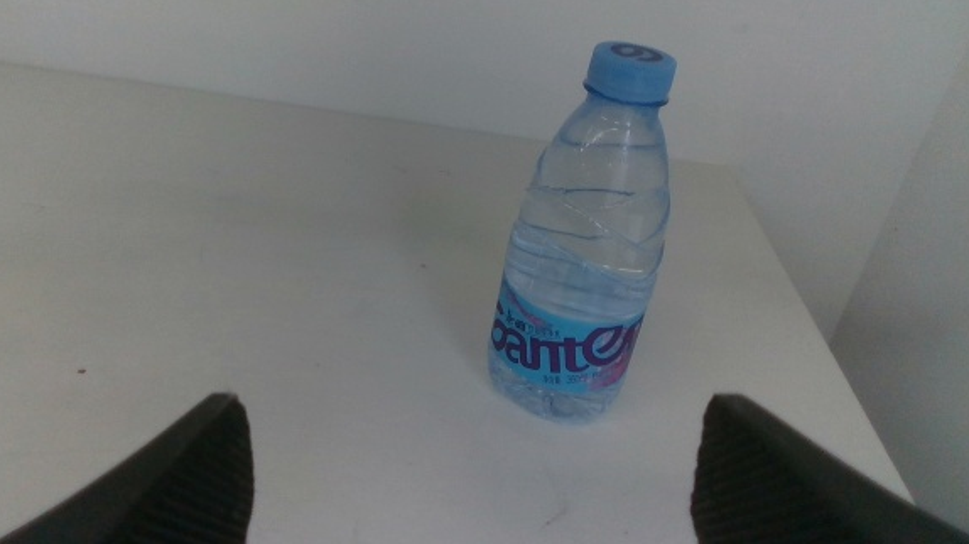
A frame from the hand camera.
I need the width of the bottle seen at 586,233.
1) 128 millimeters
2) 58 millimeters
2
